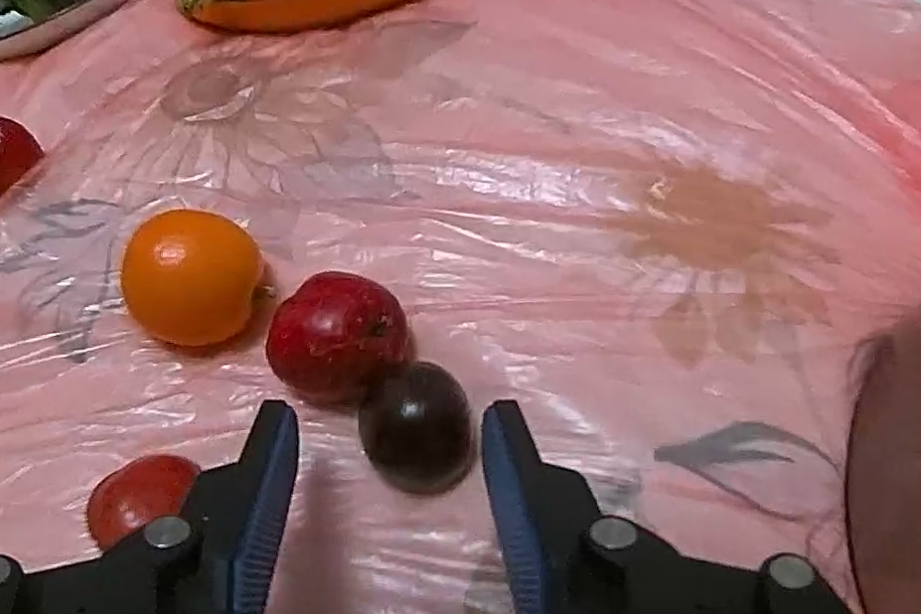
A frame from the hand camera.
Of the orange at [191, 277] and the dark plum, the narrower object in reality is the dark plum.
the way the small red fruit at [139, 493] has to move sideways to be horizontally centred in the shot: right.
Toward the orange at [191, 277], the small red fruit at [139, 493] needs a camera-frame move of 0.1 centimetres right, 4.4 centimetres up and 3.9 centimetres forward.
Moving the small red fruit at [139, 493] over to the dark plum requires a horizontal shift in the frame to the right.
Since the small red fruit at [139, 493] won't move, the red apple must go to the left in the image to meet it.
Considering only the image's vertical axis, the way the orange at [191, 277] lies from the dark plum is up.
